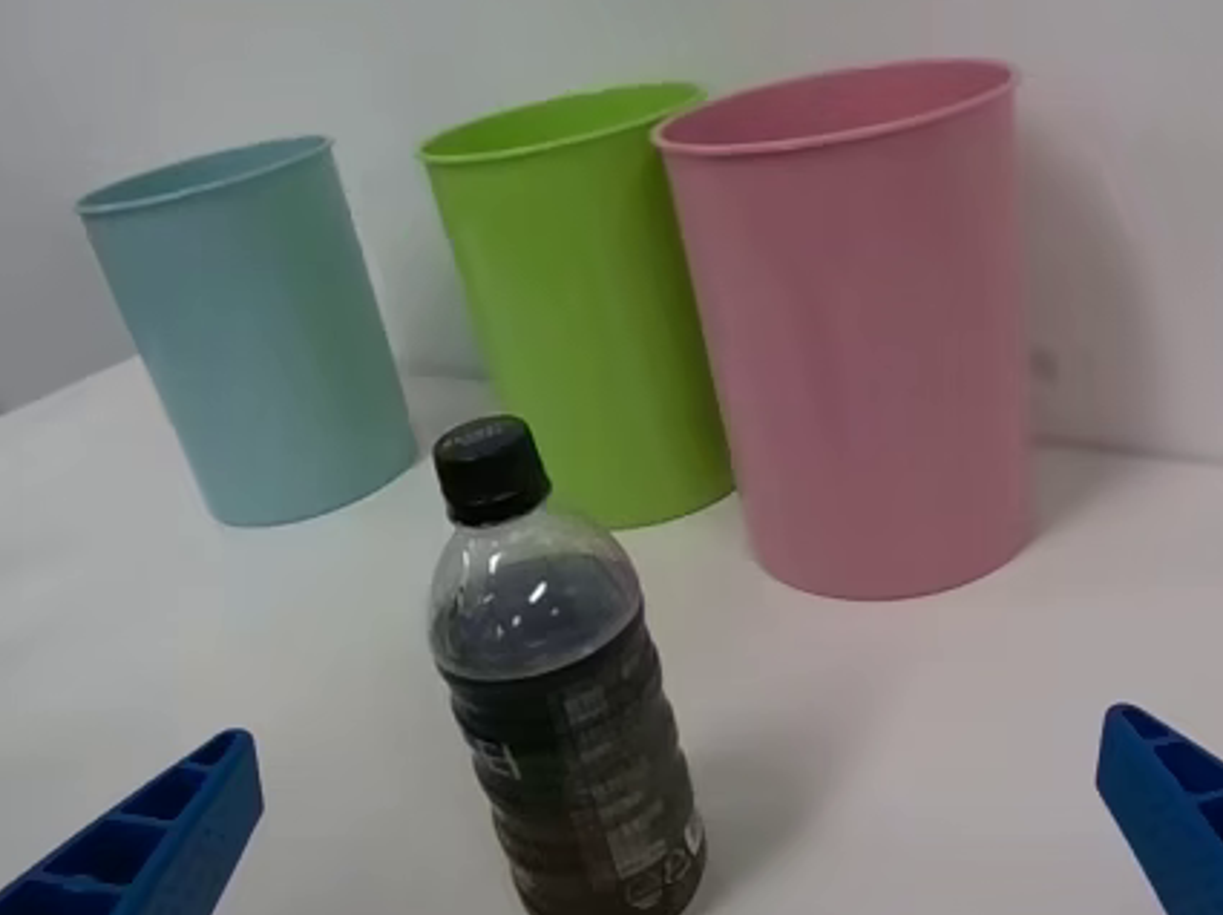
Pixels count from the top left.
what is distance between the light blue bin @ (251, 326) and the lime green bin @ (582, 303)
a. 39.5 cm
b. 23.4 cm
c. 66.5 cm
b
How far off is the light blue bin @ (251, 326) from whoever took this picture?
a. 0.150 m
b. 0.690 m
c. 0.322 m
b
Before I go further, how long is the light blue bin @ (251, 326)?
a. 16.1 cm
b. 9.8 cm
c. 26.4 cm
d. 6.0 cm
c
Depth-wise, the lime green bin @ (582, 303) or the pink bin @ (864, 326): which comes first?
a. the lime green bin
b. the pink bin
b
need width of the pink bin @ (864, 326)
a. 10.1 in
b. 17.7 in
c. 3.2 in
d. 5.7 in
d
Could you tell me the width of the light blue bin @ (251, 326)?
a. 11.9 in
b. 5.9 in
b
